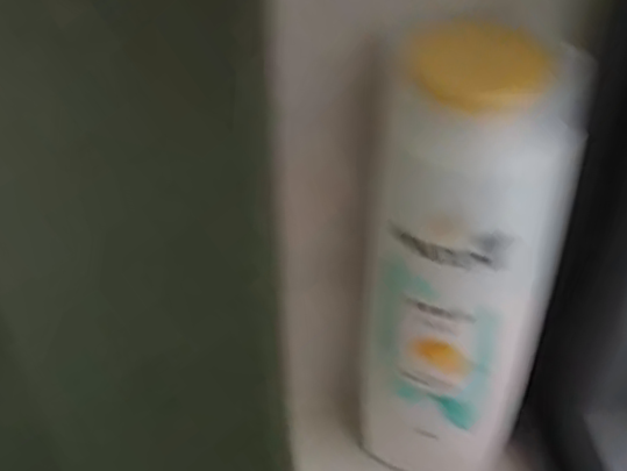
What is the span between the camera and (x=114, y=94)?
1.018m

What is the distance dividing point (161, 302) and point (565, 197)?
42.08 inches

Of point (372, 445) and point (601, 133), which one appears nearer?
point (601, 133)

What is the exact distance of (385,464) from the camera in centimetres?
38.0

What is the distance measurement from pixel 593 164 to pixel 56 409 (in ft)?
3.734

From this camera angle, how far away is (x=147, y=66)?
3.344 feet

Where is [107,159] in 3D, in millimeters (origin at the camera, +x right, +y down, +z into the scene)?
(-278, -102, 1079)

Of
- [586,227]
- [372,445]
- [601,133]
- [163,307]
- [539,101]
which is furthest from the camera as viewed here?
[163,307]

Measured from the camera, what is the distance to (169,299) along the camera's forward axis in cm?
127.4

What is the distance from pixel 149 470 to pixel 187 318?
282mm

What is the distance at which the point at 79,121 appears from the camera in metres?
1.005

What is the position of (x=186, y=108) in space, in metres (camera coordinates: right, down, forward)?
(-0.175, -0.175, 1.104)

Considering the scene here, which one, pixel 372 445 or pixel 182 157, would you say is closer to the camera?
pixel 372 445

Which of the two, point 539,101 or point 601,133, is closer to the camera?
point 539,101

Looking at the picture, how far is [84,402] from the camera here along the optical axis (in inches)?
50.08

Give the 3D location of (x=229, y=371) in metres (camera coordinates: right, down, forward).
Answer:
(-0.144, 0.235, 1.361)

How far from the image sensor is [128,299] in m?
1.225

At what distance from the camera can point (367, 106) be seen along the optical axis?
0.872 feet

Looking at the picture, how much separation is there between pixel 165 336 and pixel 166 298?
72 millimetres

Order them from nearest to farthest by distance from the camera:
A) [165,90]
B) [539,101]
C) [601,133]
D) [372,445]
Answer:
[539,101]
[601,133]
[372,445]
[165,90]

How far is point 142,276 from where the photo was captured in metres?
1.233

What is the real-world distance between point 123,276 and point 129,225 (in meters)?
0.091

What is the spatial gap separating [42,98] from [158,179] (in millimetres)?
250
